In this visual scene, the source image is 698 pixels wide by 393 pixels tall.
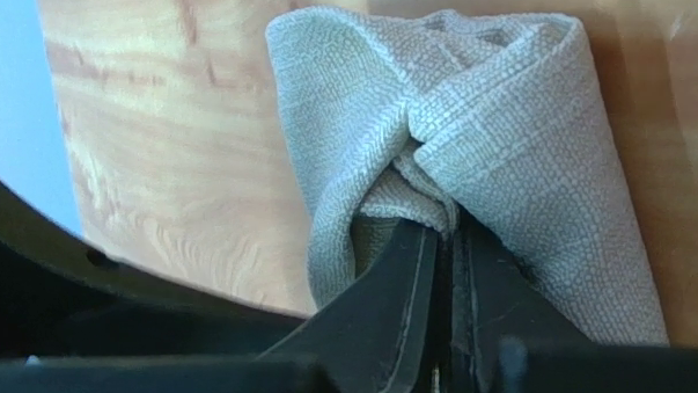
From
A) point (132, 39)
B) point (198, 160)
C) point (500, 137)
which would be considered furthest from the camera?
point (132, 39)

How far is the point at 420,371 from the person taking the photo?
7.9cm

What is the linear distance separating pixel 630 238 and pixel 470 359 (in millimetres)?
52

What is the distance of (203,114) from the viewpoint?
0.994 feet

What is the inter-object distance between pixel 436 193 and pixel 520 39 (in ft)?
0.10

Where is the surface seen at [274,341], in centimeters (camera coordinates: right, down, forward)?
(-1.7, 3.5, 19.1)

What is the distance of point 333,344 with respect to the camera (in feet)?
0.28

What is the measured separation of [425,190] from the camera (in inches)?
4.94

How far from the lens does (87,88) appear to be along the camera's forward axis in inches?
18.71

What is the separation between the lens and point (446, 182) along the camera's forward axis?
11.8 cm

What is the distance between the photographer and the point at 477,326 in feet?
0.29

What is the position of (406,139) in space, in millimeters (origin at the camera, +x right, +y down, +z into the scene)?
(10, -10, 124)

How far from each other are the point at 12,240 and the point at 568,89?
13.0 centimetres

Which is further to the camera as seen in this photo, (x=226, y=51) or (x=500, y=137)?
(x=226, y=51)

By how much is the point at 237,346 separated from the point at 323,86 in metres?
0.08

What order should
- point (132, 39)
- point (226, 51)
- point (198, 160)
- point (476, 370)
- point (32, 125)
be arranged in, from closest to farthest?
1. point (476, 370)
2. point (226, 51)
3. point (198, 160)
4. point (132, 39)
5. point (32, 125)

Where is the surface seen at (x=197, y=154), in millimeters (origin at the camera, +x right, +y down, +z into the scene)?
(-62, -18, 320)

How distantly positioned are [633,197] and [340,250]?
2.07 inches

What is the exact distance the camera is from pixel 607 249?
0.12 meters

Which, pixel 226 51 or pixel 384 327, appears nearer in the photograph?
pixel 384 327

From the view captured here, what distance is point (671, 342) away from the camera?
12.3cm
